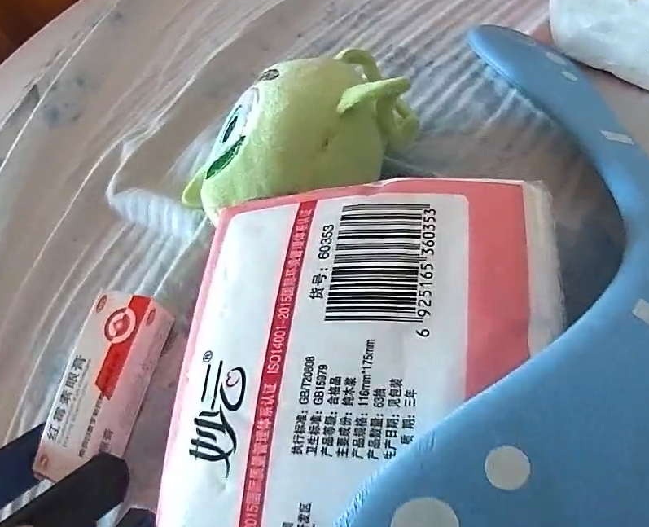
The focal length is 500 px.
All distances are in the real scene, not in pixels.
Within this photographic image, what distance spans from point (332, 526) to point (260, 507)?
1.5 cm

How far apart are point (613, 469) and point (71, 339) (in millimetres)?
195

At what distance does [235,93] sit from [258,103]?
0.376 feet

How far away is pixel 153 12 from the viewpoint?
0.358m

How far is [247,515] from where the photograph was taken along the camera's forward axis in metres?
0.082

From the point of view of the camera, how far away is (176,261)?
0.189 metres

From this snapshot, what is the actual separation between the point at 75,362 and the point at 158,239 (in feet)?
0.213

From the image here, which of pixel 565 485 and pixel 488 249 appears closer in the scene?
pixel 565 485

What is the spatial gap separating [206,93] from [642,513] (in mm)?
258

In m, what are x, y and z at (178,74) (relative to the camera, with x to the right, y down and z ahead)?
(-0.088, -0.116, 0.279)

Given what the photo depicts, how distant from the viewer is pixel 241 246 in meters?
0.120

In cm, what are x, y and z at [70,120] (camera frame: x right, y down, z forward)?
(-16.6, -10.1, 29.3)

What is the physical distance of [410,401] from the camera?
0.279 ft

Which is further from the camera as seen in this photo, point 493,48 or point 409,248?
point 493,48

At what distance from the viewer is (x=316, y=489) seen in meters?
0.081

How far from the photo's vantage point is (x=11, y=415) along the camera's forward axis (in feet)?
0.581

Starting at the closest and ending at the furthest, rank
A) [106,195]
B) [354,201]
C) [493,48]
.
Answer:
1. [354,201]
2. [493,48]
3. [106,195]

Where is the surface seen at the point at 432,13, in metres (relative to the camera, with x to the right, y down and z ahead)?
(0.055, -0.143, 0.253)

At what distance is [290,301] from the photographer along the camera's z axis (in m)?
0.104

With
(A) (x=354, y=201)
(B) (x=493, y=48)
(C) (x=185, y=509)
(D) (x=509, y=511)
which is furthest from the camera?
(B) (x=493, y=48)

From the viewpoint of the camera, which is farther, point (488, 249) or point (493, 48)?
point (493, 48)

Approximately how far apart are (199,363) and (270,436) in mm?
26

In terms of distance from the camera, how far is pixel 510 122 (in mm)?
191
